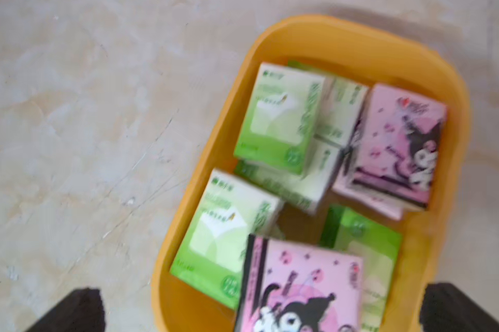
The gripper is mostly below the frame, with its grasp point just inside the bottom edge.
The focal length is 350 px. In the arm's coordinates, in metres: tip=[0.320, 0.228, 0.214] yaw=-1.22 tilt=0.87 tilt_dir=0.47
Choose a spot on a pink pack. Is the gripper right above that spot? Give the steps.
Pink pack: at (301, 285)
Where the gripper would land: (288, 292)
Offset right in the picture ≈ 0.009 m
Offset up in the picture ≈ 0.003 m
Picture right, in the arm's axes = (cos(yaw), sin(yaw)) = (cos(-1.22), sin(-1.22)) = (0.344, -0.939)
Picture up, in the arm's axes = (-sin(yaw), cos(yaw)) = (0.939, 0.344)
Move = offset right × picture right + offset up × picture up = 0.009 × (0.344, -0.939) + 0.003 × (0.939, 0.344) = (0.006, -0.007) m
Target = tip + move = (0.320, 0.228) + (0.006, -0.007) = (0.326, 0.221) m
Length of the move = √(0.006² + (-0.007)²) = 0.009 m
Lined up (within 0.02 m)? 0.009 < 0.02, so yes
